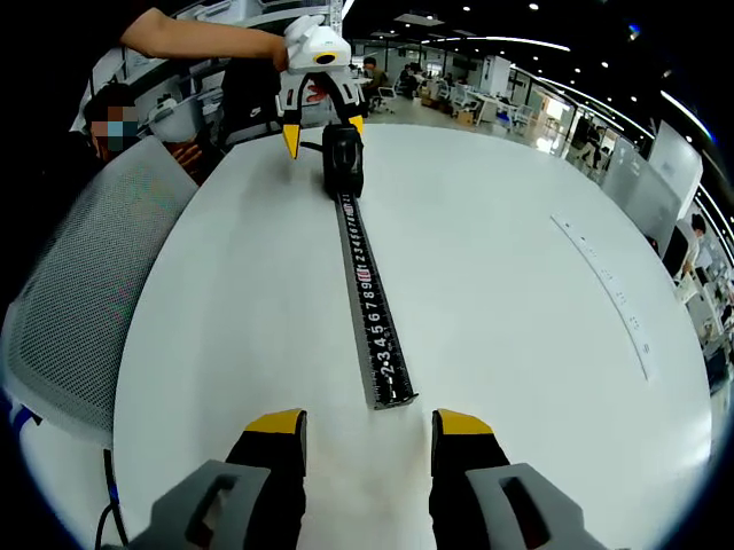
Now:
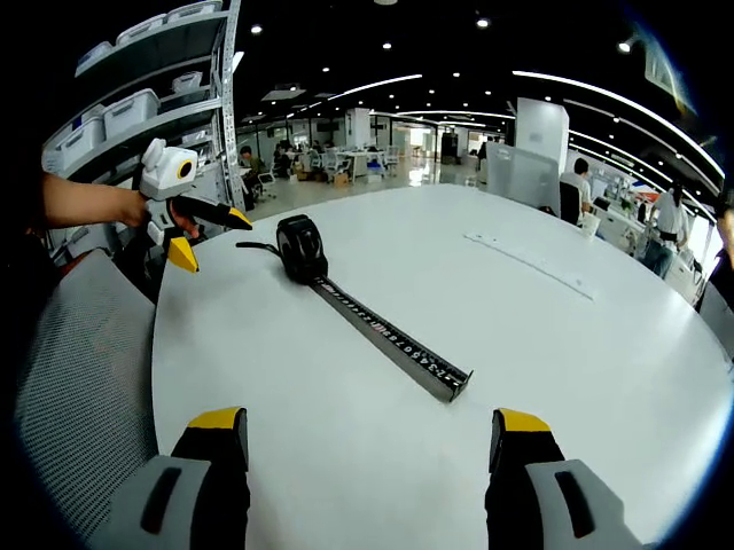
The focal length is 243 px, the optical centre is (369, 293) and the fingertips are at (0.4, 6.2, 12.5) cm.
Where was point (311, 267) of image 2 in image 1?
[344, 182]
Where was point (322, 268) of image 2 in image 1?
[356, 187]
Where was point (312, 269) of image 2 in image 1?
[344, 185]
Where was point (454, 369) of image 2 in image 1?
[404, 374]
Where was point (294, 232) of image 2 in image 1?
[331, 140]
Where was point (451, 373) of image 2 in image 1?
[397, 377]
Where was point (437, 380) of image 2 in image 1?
[374, 377]
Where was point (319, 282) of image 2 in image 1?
[344, 200]
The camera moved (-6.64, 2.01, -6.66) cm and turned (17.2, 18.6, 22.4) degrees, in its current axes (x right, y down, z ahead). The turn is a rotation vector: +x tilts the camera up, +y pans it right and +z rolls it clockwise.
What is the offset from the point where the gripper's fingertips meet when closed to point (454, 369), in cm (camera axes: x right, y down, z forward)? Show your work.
In image 1: (404, 374)
Lens distortion: small
Without the rotation = (404, 374) rotated by (-17.2, -18.6, -22.4) degrees = (373, 456)
Disparity in y = 456 - 369 = 87 px
Pixels from centre = 456 - 293 = 163 px
Depth = (focal length * move down - pixels from centre * move ahead) / disparity = (243 * 2.01 - 163 * (-6.66)) / 87 = (488.43 - (-1085.58)) / 87 = 1574.01 / 87 = 18.1 cm
Right of the camera: about 6.9 cm
Down from the camera: about 6.2 cm
From the fingertips = (right, down, depth) - fingertips = (6.9, 6.2, 18.1) - (0.4, 6.2, 12.5) = (6.5, 0.0, 5.6) cm
Would the fingertips close on that exact spot? no
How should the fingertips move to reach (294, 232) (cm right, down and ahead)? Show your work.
In image 1: (331, 140)
Lens distortion: too large to triangulate
Depth by eye: about 29.8 cm
Right of the camera: about -9.8 cm
Down from the camera: about -8.0 cm
From the fingertips = (right, down, depth) - fingertips = (-9.8, -8.0, 29.8) - (0.4, 6.2, 12.5) = (-10.2, -14.2, 17.3) cm
Would the fingertips close on that exact spot? no
